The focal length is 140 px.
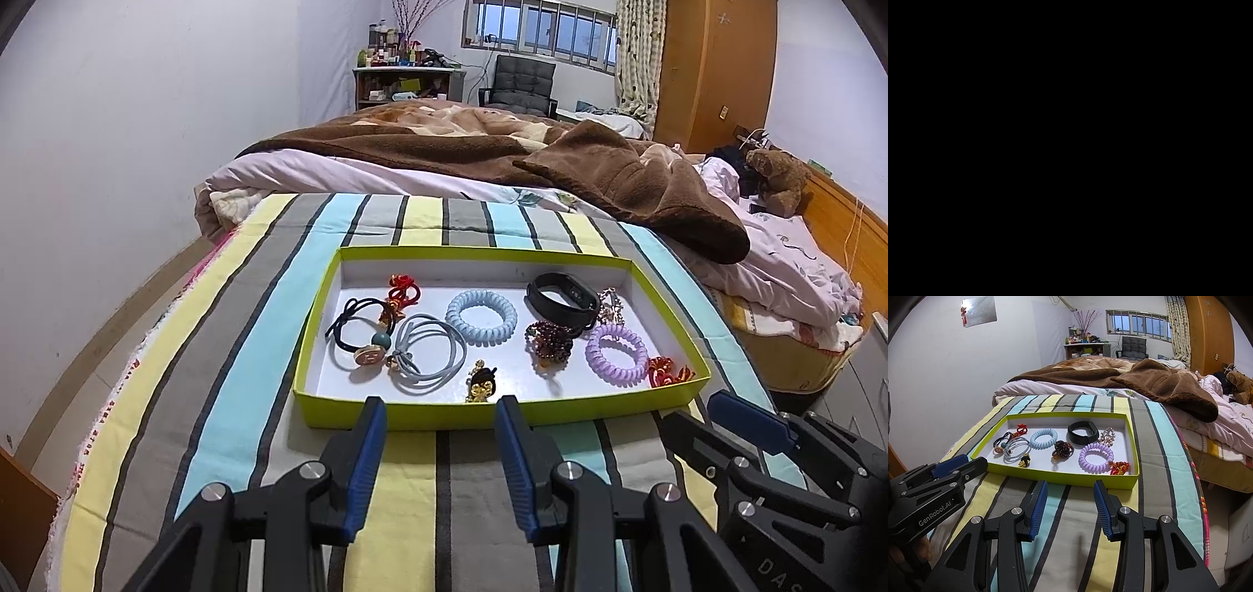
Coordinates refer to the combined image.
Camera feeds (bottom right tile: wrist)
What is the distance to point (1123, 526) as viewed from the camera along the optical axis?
0.07m

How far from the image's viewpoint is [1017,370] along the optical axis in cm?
141.2

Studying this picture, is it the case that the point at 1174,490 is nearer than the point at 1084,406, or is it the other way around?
the point at 1174,490

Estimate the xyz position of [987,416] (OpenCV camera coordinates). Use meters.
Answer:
(-0.276, -0.110, 0.410)

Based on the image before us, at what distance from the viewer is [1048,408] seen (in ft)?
1.24

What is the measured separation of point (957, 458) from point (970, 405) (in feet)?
4.20

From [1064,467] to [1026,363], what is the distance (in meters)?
1.78

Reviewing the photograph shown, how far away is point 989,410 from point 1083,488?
1455 millimetres

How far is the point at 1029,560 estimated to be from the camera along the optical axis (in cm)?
11.7

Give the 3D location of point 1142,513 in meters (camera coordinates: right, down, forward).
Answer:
(0.092, 0.082, 0.147)

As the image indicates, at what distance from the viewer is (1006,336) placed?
3.505ft

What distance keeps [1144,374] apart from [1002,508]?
781mm

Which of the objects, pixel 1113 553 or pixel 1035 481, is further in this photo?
pixel 1035 481

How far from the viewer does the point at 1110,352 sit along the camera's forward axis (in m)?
2.01

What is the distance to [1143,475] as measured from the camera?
0.621 ft

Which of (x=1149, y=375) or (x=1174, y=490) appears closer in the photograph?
(x=1174, y=490)

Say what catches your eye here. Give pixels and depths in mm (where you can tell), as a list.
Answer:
- black band [1083,433]
- rhinestone clip [1108,436]: 250 mm
- blue spiral tie [1044,438]
- dark bead bracelet [1063,449]
- purple spiral tie [1095,461]
- lime-green tray [1093,479]

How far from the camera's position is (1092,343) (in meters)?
1.83
